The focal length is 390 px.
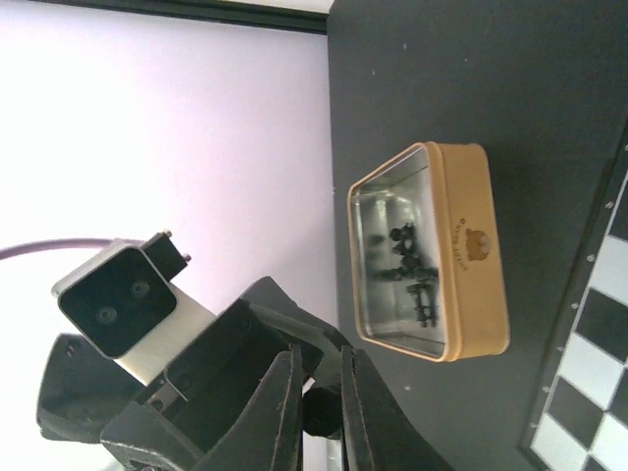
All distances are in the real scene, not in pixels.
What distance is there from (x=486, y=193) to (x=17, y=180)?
724 mm

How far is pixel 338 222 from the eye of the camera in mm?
691

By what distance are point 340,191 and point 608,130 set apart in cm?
47.0

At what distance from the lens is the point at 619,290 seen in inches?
8.05

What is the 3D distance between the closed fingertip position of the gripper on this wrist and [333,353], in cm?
5.1

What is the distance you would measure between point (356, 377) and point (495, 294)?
0.27 m

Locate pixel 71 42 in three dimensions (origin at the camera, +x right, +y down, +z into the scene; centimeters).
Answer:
(-42.0, -34.1, 66.6)

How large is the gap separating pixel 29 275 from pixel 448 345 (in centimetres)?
66.6

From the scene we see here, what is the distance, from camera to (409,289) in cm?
40.8

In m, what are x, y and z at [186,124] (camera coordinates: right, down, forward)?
(-0.230, -0.211, 0.716)

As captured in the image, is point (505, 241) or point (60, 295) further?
point (505, 241)

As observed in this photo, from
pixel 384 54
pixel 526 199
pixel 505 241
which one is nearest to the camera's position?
pixel 526 199

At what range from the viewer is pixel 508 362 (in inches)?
12.01

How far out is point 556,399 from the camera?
24.4 centimetres

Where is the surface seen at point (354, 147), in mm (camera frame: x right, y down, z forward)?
(70, -140, 602)

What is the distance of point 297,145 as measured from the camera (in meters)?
0.77

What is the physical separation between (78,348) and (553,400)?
30.3cm

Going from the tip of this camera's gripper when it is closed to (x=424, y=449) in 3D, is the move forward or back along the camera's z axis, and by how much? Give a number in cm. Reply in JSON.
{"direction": "back", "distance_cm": 4.3}

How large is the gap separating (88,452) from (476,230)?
716 millimetres

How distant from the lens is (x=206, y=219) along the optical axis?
723mm

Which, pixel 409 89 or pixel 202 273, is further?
pixel 202 273

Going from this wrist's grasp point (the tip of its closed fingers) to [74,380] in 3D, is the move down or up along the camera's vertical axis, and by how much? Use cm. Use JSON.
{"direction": "down", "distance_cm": 5.2}

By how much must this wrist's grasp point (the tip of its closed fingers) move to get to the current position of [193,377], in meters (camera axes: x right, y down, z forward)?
(-0.058, 0.033, 0.084)

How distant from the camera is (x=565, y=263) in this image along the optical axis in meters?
0.25

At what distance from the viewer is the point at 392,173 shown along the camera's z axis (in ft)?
1.35

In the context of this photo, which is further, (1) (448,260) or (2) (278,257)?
(2) (278,257)

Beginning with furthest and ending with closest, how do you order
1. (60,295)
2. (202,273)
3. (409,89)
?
1. (202,273)
2. (409,89)
3. (60,295)
